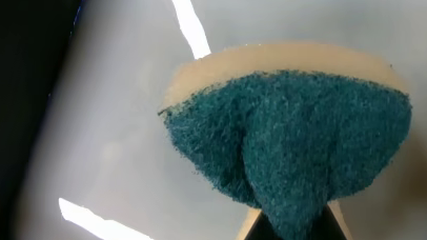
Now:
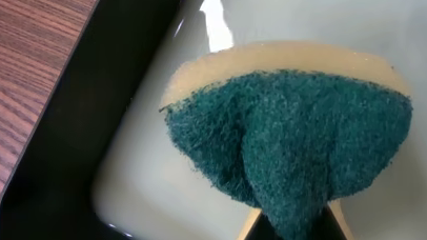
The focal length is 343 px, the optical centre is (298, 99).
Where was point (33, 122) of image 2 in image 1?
out of view
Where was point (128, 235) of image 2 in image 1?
out of view
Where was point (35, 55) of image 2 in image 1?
out of view
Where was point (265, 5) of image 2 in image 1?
[169, 10]
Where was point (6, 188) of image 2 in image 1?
out of view
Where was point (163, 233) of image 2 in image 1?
out of view
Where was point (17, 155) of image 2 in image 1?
out of view
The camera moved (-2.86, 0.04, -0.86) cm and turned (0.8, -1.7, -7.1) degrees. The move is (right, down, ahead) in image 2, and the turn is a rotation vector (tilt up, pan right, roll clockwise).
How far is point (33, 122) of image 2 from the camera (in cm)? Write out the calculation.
Match in image 1: out of view, so can't triangulate
Depth by eye ≈ 15.8 cm
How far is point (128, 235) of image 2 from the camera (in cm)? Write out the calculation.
Match in image 1: out of view, so can't triangulate
Depth by eye ≈ 15.1 cm
